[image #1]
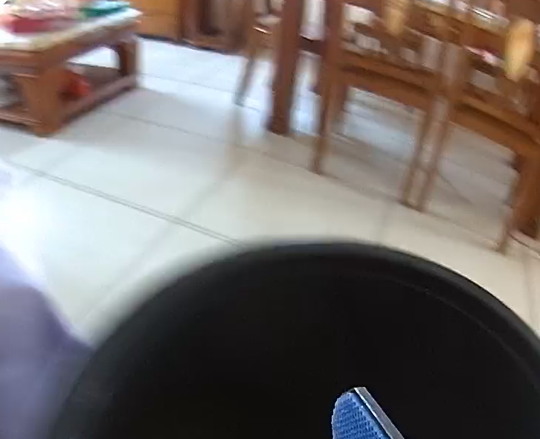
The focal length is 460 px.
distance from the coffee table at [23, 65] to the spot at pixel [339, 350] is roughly 1.8 m
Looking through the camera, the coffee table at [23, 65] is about 1.6 m away.
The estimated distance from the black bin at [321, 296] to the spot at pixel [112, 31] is 2.1 m.
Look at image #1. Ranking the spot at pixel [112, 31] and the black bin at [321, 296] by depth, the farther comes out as the spot at pixel [112, 31].
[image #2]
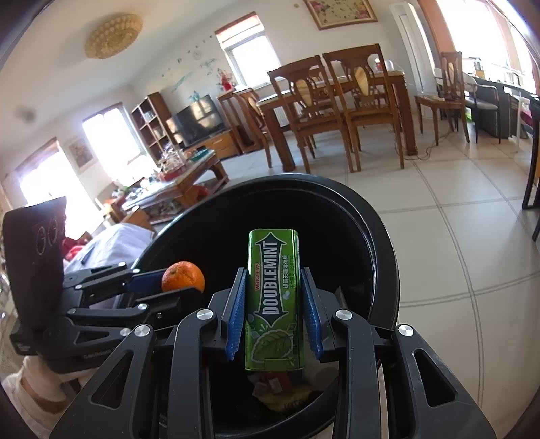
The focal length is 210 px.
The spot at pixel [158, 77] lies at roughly 3.0 m from the camera.
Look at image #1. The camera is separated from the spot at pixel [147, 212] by 1.4 m.
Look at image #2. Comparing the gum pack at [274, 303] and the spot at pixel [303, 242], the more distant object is the spot at pixel [303, 242].
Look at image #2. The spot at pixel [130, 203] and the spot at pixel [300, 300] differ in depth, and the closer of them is the spot at pixel [300, 300].
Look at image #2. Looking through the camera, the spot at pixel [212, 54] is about 2.5 m away.
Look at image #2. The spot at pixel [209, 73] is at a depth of 2.8 m.
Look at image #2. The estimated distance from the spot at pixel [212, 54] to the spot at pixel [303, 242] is 3.9 m.
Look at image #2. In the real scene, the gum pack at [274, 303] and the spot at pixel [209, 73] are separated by 4.0 m, point to point.
